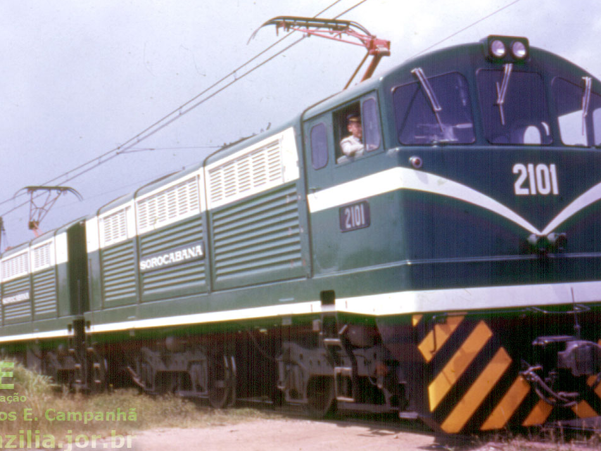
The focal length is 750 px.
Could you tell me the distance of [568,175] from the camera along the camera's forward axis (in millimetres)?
6710

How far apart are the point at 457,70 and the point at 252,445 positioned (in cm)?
399

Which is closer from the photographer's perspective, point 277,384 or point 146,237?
point 277,384

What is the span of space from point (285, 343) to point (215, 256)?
166 cm

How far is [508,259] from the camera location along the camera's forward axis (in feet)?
20.9

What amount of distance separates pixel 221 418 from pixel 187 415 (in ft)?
2.08

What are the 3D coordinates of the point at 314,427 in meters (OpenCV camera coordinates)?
(0.15, 2.16, 7.97)

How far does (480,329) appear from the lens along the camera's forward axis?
6.20 metres

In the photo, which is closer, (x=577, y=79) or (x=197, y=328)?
(x=577, y=79)

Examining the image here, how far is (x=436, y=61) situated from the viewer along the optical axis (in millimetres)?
6637

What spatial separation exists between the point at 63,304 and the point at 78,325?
31.8 inches

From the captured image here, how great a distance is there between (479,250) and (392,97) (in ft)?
5.02

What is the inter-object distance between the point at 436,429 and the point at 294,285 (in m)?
2.28

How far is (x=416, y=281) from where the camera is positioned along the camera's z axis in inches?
241

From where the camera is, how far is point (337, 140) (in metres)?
7.25

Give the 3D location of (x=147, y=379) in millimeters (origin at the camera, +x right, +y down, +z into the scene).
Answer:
(-2563, 2581, 12572)

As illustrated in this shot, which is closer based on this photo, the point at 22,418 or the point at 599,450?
the point at 599,450

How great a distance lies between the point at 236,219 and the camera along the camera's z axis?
9109 millimetres

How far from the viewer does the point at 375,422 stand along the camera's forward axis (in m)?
8.35

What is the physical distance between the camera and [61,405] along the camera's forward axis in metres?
9.70

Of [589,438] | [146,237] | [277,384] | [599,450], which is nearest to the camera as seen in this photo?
[599,450]

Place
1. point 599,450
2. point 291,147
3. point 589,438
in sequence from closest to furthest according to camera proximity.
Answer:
1. point 599,450
2. point 589,438
3. point 291,147

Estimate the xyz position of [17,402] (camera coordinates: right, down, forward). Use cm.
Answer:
(-342, 214, 915)
